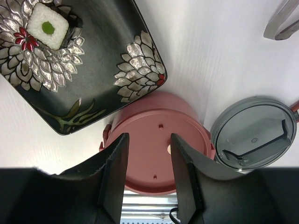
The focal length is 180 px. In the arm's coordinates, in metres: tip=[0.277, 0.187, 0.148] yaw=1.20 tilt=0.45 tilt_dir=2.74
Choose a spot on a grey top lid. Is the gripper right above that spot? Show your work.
Grey top lid: pixel (254, 133)
Going straight down, the gripper lands at: (149, 94)
Gap right in the picture ≈ 0.177 m
Gap up in the picture ≈ -0.077 m
Picture right, in the arm's axes = (cos(yaw), sin(yaw)) = (cos(1.20), sin(1.20)) = (0.362, 0.932)
Picture up, in the arm's axes = (-sin(yaw), cos(yaw)) = (-0.932, 0.362)
Move = gap right × picture right + gap up × picture up = 0.177 × (0.362, 0.932) + (-0.077) × (-0.932, 0.362) = (0.136, 0.137) m
New position = tip + move = (0.277, 0.187) + (0.136, 0.137) = (0.413, 0.324) m
Distance to move = √(0.136² + 0.137²) = 0.193 m
Lined up (within 0.02 m)? 0.193 ≥ 0.02, so no
